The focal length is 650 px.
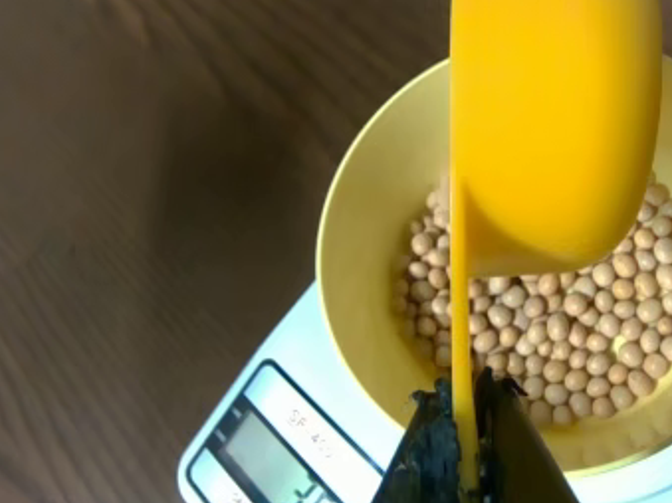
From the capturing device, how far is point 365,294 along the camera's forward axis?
18.9cm

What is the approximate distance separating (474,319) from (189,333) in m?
0.153

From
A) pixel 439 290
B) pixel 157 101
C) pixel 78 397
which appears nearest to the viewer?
pixel 439 290

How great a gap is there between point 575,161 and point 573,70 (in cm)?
1.3

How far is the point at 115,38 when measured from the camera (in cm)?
39.2

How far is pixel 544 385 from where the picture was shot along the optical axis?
0.180 meters

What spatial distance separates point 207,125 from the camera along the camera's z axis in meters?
0.337

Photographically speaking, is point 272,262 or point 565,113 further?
point 272,262

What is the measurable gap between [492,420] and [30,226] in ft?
1.107

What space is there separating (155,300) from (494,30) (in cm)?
25.3

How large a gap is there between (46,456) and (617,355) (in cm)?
25.1

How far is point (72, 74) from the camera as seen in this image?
1.299ft

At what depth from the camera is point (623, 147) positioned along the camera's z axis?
9.0 cm

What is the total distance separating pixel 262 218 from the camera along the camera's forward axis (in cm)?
30.4

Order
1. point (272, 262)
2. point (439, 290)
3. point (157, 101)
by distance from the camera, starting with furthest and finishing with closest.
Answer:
point (157, 101) > point (272, 262) > point (439, 290)

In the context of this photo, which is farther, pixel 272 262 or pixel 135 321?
pixel 135 321

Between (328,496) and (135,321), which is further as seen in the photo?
(135,321)

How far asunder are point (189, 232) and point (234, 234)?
25 mm

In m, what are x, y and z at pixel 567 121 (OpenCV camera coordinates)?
(0.034, -0.019, 0.089)

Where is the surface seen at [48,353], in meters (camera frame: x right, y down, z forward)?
(-0.131, 0.047, 0.331)

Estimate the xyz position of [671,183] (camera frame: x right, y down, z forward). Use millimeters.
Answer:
(100, -20, 179)

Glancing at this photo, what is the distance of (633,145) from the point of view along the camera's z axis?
3.54 inches

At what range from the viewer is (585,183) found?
0.091 metres
